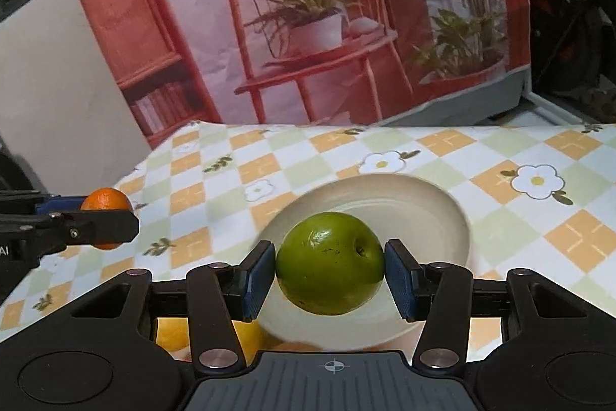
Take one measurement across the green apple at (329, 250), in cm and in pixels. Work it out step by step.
Real size ~ 4.0 cm
Edge pixels: (329, 212), (329, 314)
Apparent size = 314 - 212 = 102 px
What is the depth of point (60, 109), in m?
1.067
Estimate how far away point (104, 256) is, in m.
0.435
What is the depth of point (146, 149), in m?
1.232
